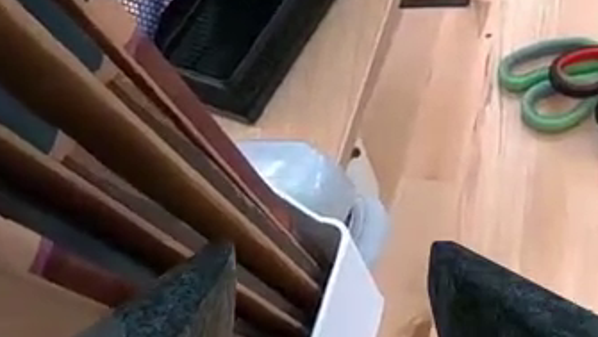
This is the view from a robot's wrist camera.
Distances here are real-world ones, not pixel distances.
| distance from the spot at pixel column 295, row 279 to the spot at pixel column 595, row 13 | 15.3 inches |
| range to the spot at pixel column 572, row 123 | 15.4 inches |
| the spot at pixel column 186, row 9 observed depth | 12.4 inches |
